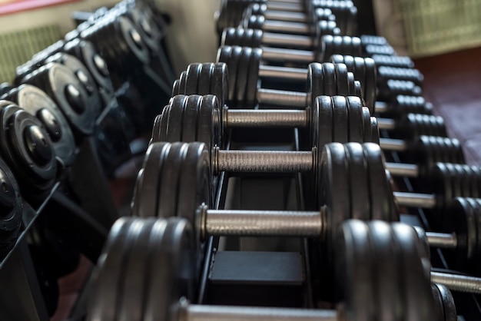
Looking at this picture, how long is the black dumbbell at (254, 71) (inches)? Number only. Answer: 11.7
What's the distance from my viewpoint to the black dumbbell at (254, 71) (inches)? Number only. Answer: 49.8
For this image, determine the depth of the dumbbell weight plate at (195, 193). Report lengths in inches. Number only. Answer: 35.7
